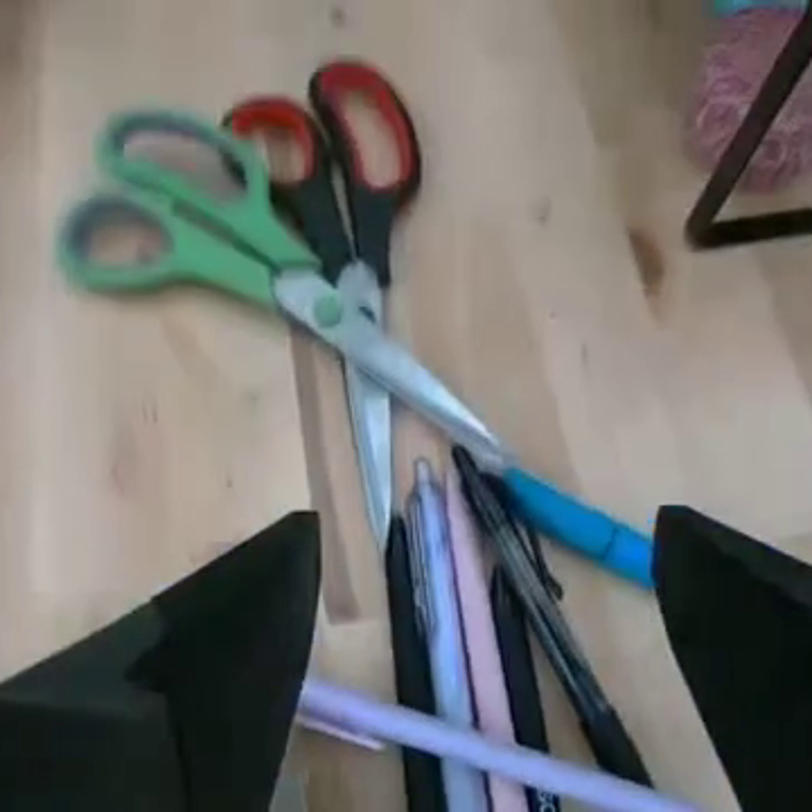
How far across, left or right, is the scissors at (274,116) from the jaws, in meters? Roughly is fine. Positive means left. 0.07
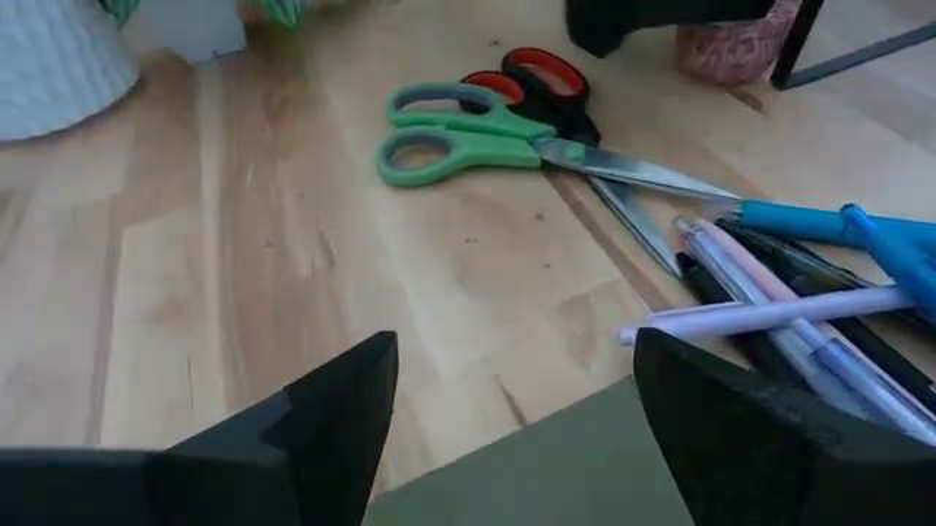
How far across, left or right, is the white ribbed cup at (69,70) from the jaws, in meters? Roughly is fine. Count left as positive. 0.28
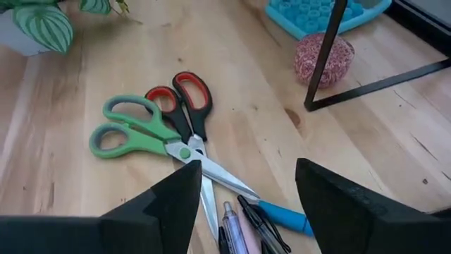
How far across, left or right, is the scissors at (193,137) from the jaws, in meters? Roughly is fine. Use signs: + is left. 0.04
